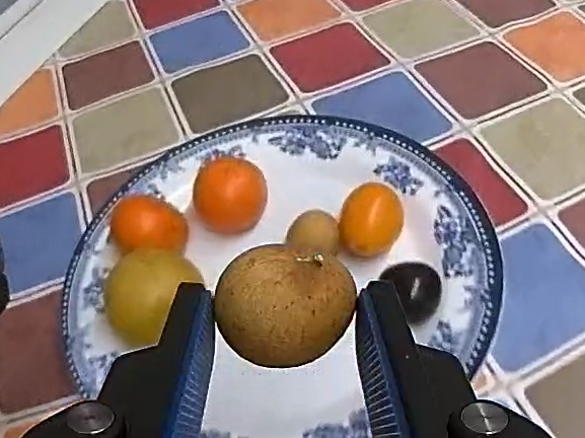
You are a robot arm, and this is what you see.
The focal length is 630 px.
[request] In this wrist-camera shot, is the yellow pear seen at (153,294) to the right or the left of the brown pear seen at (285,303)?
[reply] left
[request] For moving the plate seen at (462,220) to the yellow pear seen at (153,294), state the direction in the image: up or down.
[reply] down
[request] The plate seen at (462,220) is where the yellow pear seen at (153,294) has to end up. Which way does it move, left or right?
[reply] right
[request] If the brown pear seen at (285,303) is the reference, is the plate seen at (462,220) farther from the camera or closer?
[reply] farther
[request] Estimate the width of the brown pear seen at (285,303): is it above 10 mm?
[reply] yes
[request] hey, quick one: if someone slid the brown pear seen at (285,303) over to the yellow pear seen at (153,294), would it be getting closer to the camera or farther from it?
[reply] farther
